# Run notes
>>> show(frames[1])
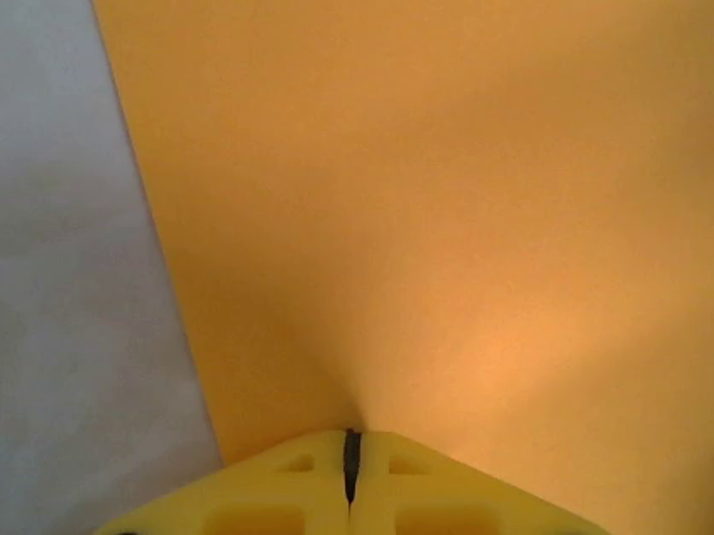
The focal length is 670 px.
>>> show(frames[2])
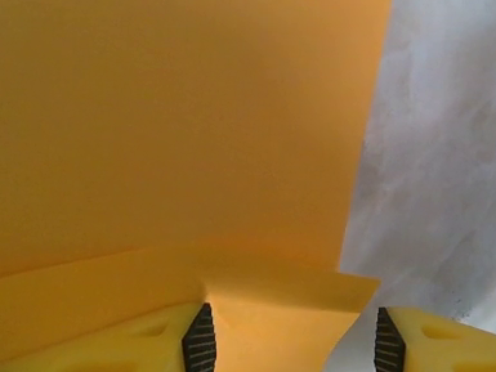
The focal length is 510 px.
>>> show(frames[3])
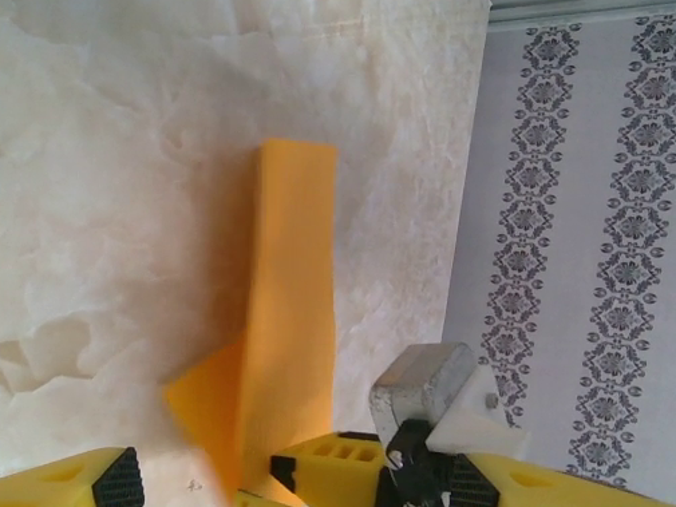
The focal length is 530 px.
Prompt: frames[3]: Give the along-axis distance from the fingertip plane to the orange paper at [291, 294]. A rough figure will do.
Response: 20 cm.

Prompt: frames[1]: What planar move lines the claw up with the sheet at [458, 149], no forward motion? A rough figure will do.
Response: Right: 1 cm, up: 4 cm.

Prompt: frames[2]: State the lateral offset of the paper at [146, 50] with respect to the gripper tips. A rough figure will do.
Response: Left: 2 cm.

